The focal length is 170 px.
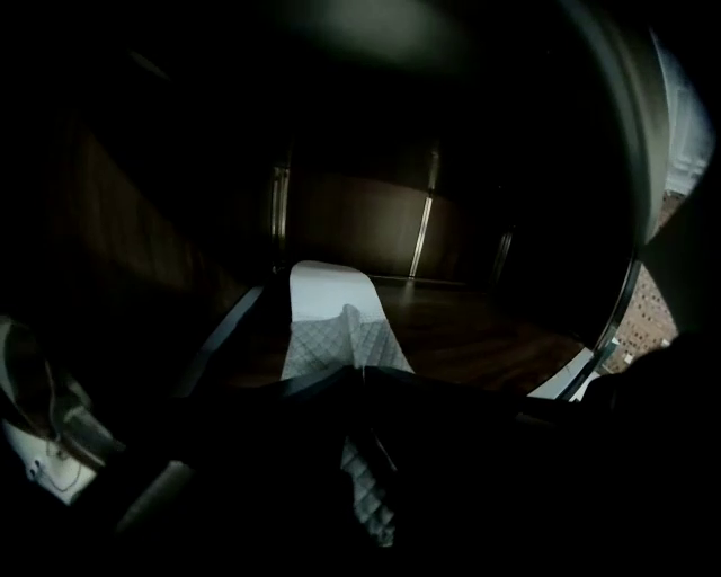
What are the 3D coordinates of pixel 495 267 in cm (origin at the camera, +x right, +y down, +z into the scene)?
(47.9, -7.0, 51.6)

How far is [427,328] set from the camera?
254mm

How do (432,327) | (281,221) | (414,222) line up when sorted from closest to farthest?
(432,327), (281,221), (414,222)

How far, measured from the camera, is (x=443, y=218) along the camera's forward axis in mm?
411

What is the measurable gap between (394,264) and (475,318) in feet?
0.753

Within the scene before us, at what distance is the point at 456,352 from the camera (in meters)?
0.204

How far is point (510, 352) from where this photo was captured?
0.696 feet

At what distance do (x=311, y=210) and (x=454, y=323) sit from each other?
0.369 m

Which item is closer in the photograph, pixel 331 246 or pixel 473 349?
pixel 473 349

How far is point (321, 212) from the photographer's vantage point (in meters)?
0.349

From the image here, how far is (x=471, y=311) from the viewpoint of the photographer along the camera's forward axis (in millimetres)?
353

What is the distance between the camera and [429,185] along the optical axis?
36.9cm

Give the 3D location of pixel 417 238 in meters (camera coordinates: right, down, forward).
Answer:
(0.144, -0.126, 0.417)

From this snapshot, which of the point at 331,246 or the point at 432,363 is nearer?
the point at 432,363

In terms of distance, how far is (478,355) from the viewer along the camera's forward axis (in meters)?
0.199

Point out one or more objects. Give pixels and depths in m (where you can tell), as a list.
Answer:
- dark wooden shelf [473,333]: 0.259 m
- white slipper [326,310]

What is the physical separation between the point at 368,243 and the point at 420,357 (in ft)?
0.940

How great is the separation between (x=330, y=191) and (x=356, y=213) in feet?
0.247
